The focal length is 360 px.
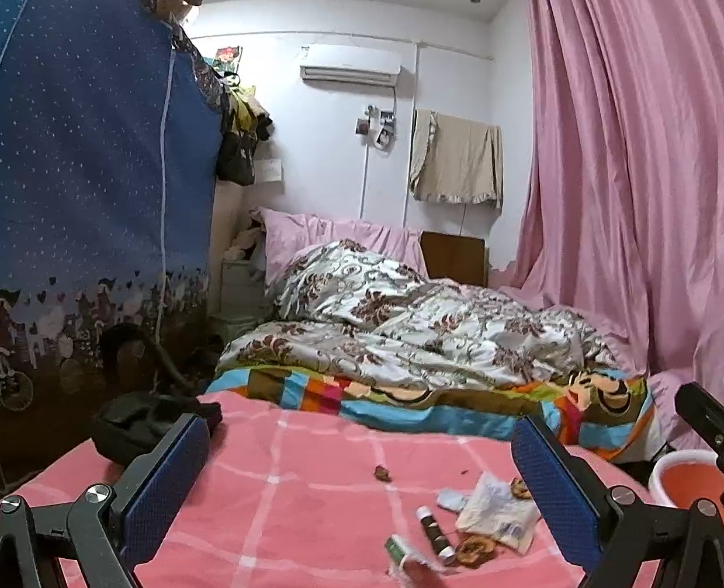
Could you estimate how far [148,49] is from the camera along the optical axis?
2.734 feet

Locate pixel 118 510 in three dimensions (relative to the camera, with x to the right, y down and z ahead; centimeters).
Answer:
(-5.5, 4.8, 5.6)

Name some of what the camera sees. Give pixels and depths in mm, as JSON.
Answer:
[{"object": "pink checked blanket", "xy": [295, 532], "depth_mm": 208}]

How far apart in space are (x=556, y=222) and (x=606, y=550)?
1907 mm

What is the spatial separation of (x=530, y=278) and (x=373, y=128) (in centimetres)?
167.9

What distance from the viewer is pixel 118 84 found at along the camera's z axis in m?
0.734

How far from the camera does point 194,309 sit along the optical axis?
1562 mm

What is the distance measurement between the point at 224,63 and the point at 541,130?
101.53 inches

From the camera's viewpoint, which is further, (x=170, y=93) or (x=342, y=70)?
(x=342, y=70)

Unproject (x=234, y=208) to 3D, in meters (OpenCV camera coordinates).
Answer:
(-0.884, -0.603, 2.350)

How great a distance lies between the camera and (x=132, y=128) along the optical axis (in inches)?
34.10

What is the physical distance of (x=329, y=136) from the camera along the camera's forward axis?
8.684 feet

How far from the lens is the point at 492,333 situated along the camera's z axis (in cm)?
106.7

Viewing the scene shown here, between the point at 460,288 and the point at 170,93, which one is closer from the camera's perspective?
the point at 170,93

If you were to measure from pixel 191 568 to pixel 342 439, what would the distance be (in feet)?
0.748

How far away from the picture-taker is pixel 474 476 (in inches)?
12.02

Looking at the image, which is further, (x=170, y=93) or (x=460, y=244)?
(x=460, y=244)

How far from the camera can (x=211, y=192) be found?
1.763 meters
